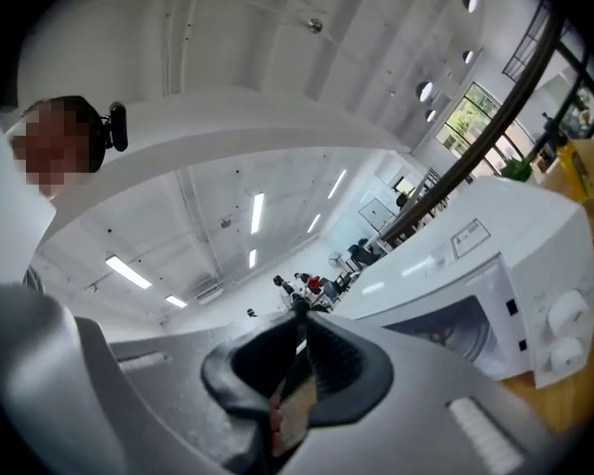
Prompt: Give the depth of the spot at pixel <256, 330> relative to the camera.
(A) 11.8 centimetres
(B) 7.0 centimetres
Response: B

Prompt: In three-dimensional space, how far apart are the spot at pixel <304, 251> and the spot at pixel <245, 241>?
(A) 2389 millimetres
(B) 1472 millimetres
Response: A

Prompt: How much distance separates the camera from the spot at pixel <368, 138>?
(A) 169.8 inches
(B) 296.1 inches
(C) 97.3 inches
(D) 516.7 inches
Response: C

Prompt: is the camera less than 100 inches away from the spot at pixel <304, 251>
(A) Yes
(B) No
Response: B

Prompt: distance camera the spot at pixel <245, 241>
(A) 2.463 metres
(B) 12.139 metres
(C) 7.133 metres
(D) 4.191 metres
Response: D

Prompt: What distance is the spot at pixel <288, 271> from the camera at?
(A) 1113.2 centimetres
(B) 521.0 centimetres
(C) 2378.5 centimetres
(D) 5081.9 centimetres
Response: B

